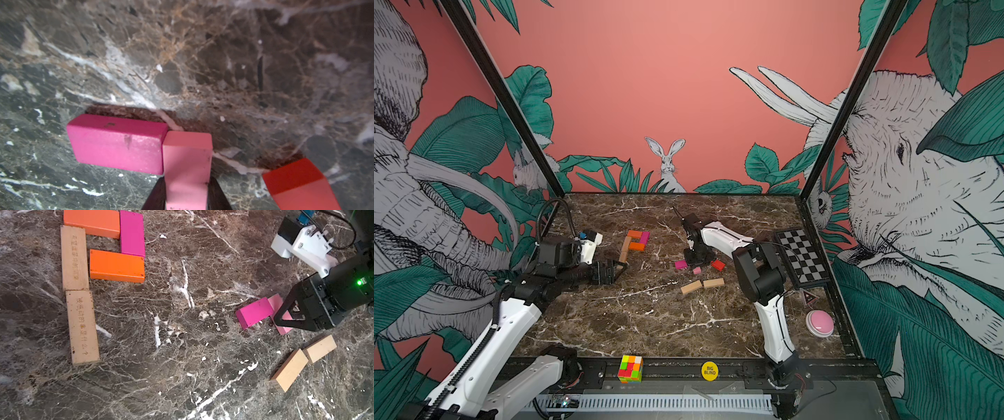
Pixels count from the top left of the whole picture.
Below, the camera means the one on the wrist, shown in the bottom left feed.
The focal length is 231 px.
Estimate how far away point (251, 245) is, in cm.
41.1
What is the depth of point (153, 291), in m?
0.304
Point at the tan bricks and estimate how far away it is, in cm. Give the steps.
Pixel: (73, 257)
Opposite edges: (72, 226), (76, 290)
Apparent size = √((76 − 72)² + (290 − 226)²) = 64 px
True size ≈ 7.3 cm
Distance = focal length × true size / apparent size = 231 × 7.3 / 64 = 26.3 cm
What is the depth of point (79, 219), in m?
0.270
